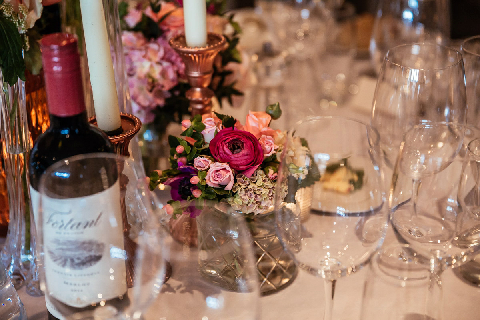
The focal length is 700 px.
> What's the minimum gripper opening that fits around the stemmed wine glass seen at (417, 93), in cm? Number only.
9.9
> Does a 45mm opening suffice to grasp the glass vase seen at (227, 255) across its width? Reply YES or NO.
NO
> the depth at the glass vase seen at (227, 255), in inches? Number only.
22.2
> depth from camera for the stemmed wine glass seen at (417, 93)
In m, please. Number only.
0.674
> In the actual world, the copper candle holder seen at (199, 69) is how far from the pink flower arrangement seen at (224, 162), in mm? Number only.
145
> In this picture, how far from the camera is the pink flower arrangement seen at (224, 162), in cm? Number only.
62.9
